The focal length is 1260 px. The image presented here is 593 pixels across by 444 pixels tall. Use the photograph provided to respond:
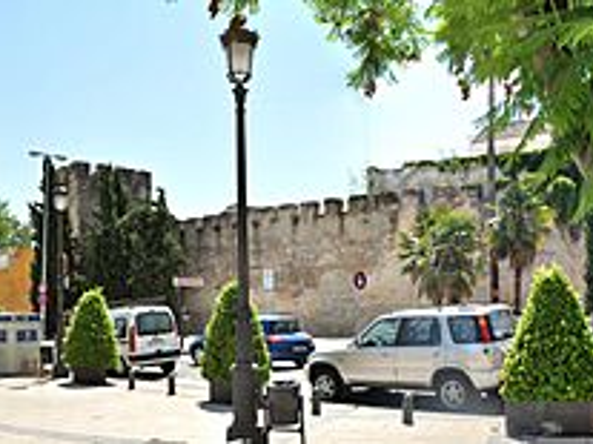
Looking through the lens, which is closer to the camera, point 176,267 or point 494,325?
point 494,325

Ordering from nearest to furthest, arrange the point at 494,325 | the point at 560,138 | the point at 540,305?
the point at 560,138, the point at 540,305, the point at 494,325

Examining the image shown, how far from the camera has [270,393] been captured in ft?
39.4

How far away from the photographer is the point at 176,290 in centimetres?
4920

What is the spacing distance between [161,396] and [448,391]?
501cm

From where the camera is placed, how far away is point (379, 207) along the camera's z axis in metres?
43.1

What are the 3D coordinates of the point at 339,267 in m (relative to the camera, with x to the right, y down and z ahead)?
(1.52, 1.61, 44.30)

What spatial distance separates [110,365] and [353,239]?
22.6 m

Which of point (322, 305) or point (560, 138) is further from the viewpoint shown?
point (322, 305)

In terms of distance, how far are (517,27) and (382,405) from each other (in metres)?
10.2

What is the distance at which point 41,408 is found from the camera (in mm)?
17639

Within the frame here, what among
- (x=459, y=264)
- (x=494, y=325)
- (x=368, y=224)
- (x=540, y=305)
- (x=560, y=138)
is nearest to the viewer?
(x=560, y=138)

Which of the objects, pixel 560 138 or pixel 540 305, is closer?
pixel 560 138

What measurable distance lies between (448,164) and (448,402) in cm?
2897

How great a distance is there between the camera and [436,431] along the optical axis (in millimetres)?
12996

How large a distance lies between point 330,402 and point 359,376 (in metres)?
0.59

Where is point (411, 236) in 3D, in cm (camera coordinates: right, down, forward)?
(371, 46, 4065)

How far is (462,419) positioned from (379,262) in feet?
93.7

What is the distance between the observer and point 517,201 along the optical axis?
3419 cm

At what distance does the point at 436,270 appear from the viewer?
1448 inches

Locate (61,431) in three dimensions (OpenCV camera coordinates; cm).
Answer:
(-261, 234, 1437)

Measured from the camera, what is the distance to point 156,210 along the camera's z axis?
1959 inches

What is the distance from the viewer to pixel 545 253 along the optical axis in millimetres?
37929
